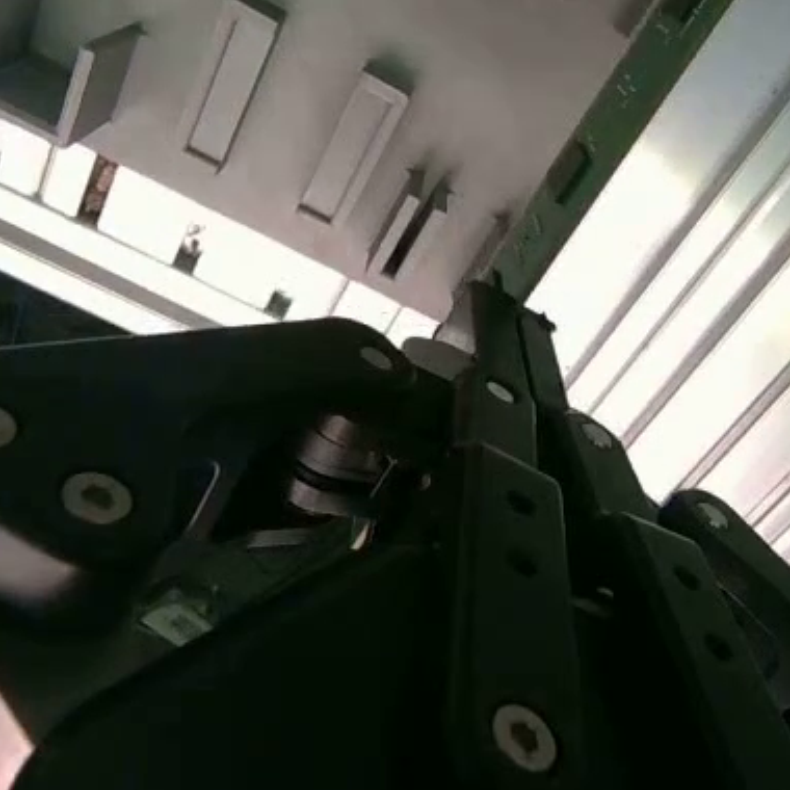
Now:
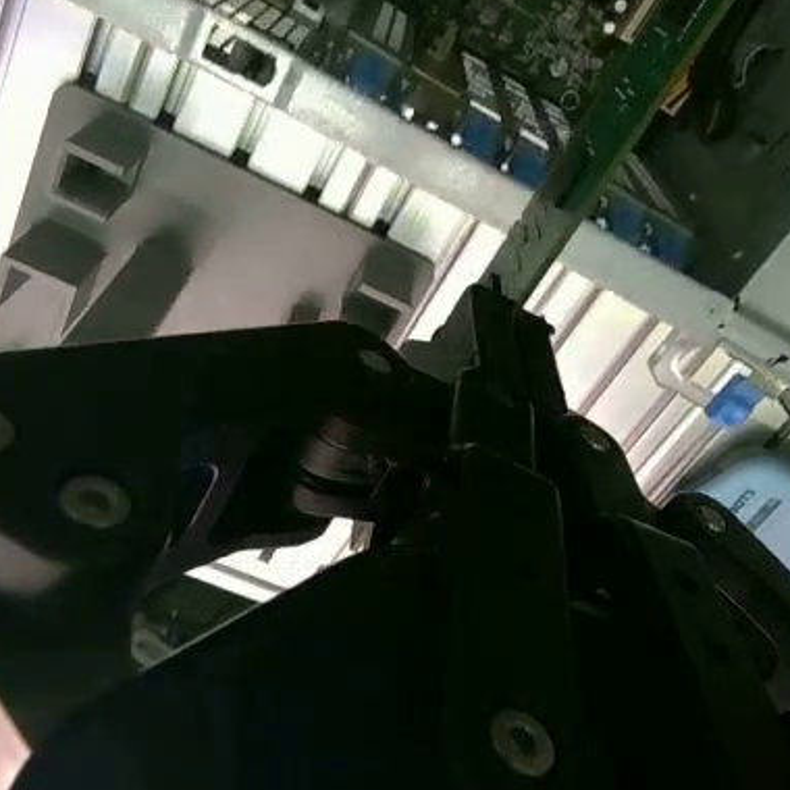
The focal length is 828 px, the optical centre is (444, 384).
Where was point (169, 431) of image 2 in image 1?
on the gripper
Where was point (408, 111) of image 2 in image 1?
out of view
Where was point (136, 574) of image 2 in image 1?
on the gripper
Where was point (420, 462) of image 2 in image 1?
on the gripper
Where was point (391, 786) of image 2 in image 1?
on the gripper
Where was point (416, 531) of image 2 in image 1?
on the gripper
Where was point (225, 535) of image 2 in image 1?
on the gripper
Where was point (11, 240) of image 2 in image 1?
out of view
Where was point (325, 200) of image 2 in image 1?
out of view
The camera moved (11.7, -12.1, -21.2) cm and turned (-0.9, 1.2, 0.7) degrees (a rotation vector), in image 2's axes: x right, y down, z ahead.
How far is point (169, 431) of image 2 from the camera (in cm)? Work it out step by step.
Same point in image 1: it moves with the camera, so can't triangulate
Depth by eye ≈ 8.6 cm
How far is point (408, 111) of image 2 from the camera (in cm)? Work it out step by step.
Same point in image 1: out of view, so can't triangulate
Depth by eye ≈ 27.6 cm
